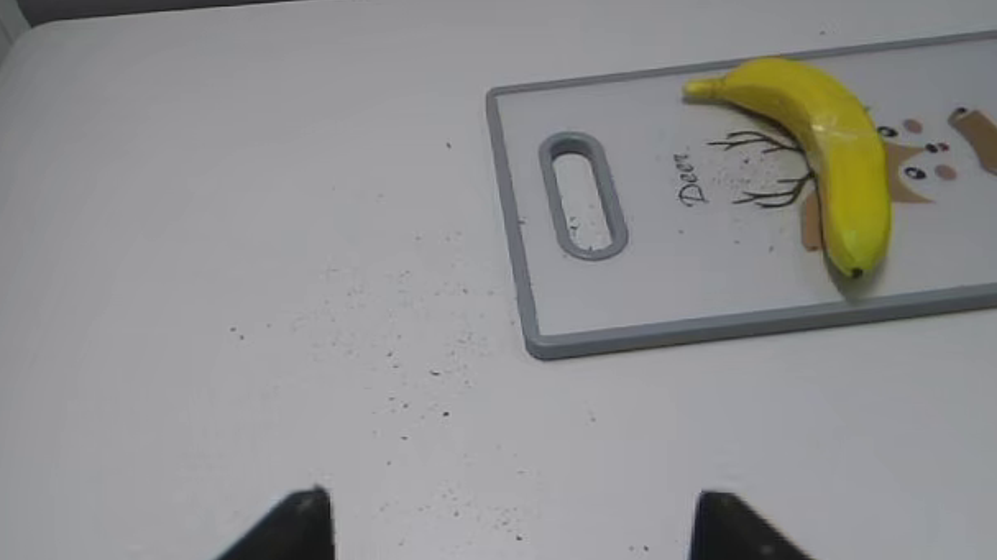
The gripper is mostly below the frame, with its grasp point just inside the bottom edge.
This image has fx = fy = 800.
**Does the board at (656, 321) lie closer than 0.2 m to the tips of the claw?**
no

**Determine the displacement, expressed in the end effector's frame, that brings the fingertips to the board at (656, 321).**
right 0.079 m, then down 0.065 m, then forward 0.293 m

